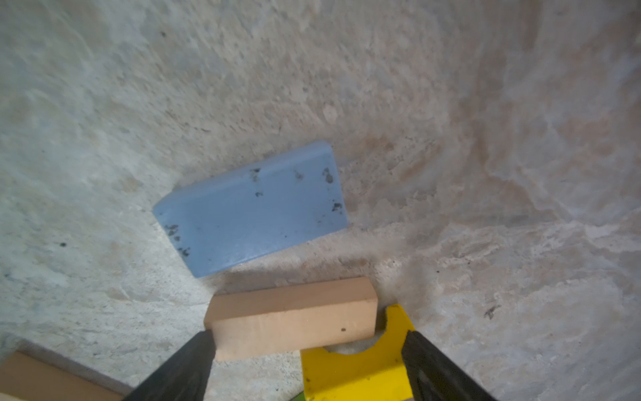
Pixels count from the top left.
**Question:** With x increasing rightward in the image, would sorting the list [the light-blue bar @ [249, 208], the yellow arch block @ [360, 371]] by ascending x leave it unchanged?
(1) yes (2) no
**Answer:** (1)

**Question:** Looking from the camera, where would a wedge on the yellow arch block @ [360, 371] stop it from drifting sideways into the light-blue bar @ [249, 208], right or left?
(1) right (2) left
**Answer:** (2)

